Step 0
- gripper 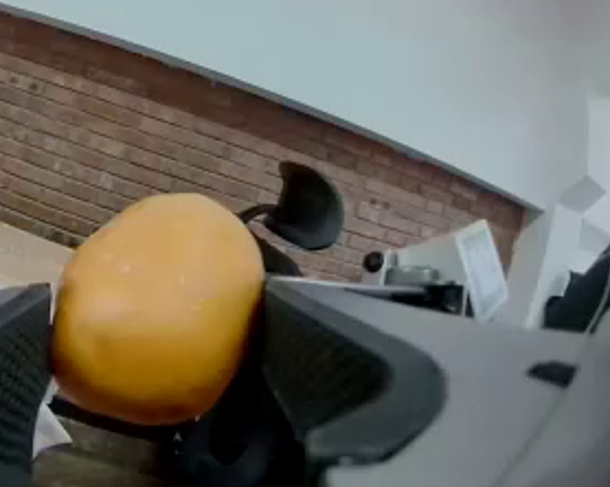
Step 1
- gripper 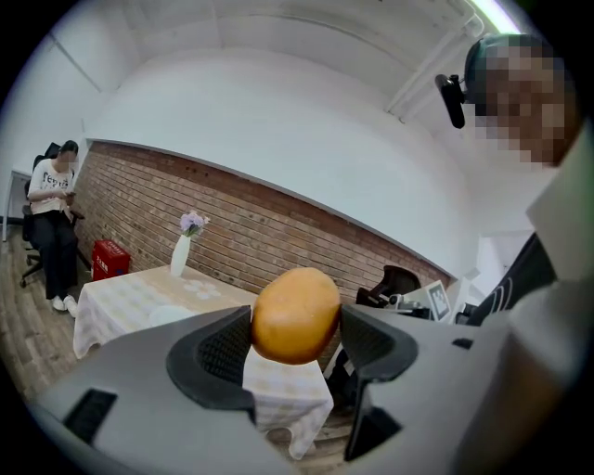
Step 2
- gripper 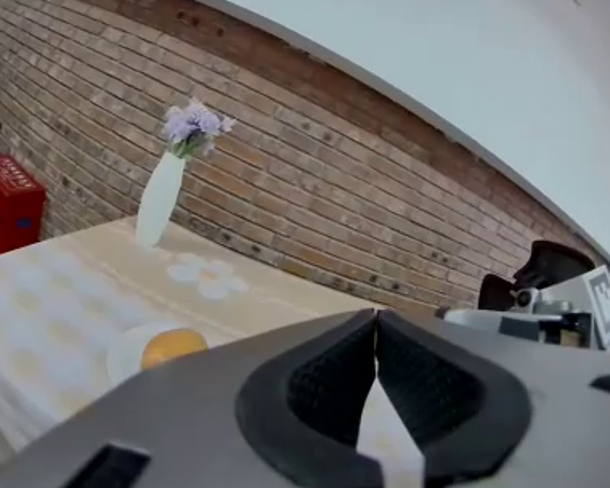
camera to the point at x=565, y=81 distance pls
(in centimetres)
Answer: About 55 centimeters.
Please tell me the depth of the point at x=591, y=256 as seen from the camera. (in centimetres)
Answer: About 97 centimeters.
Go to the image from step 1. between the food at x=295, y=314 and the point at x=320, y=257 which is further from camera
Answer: The point at x=320, y=257.
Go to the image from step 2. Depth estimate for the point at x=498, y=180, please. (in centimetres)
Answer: About 83 centimeters.
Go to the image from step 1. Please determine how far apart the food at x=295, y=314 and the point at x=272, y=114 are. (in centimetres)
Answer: About 125 centimeters.
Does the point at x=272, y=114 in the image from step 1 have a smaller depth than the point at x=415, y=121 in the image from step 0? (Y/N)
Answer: Y.
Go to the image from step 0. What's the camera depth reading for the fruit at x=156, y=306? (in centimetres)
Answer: About 9 centimeters.
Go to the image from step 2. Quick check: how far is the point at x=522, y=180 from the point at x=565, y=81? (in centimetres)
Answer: About 64 centimeters.
